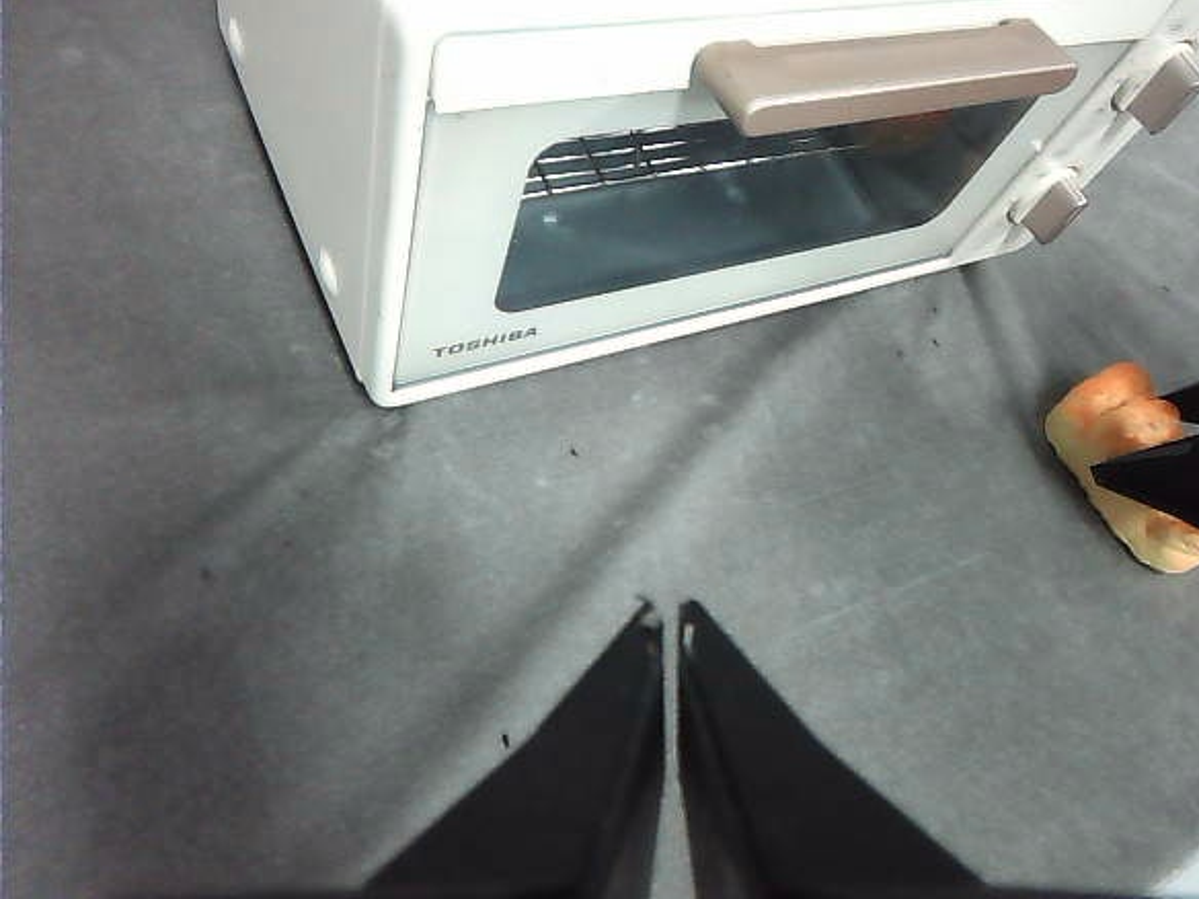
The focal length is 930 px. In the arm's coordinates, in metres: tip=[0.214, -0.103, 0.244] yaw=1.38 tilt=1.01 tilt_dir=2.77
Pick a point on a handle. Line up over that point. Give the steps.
Handle: pixel (883, 74)
Going straight down, the gripper lands at: (494, 879)
Offset right in the image ≈ 0.070 m
Offset up in the image ≈ 0.180 m
Image right, in the arm's axes = (cos(yaw), sin(yaw)) = (cos(1.38), sin(1.38)) = (0.190, 0.982)
Image up, in the arm's axes = (-sin(yaw), cos(yaw)) = (-0.982, 0.190)
Move = offset right * image right + offset up * image up = 0.070 * (0.190, 0.982) + 0.180 * (-0.982, 0.190) = (-0.163, 0.103) m
Goal = tip + move = (0.214, -0.103) + (-0.163, 0.103) = (0.051, 0.000) m
Distance to move = sqrt((-0.163)^2 + 0.103^2) = 0.193 m
Lined up before moving (within 0.02 m)? 0.193 >= 0.02, so no
